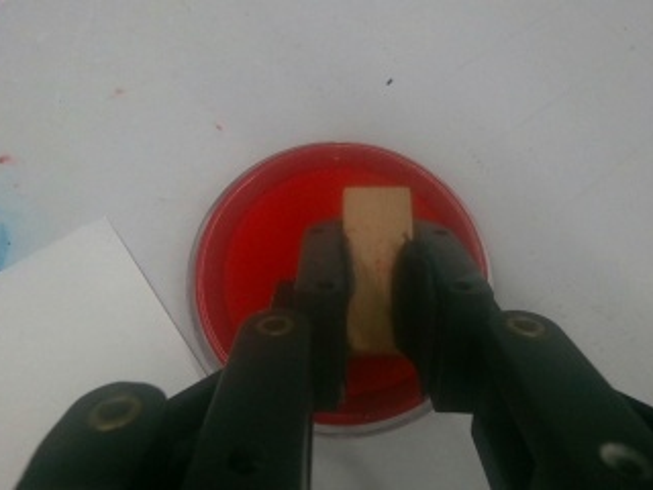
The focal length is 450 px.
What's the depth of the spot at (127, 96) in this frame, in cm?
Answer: ~15.1 cm.
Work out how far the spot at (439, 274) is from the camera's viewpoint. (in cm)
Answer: ~7.8 cm.
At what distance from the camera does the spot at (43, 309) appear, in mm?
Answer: ~125 mm.
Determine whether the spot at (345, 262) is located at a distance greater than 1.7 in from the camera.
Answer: Yes.
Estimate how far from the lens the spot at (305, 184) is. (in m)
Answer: ~0.126 m.
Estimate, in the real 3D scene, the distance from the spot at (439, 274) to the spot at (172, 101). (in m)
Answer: ~0.116 m.
